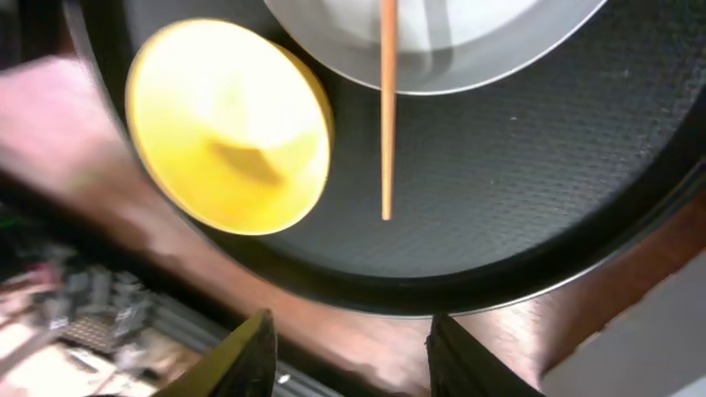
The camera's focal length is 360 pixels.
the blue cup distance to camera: not in view
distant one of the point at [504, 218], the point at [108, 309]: the point at [108, 309]
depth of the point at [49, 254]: 32 centimetres
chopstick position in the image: [387, 110]
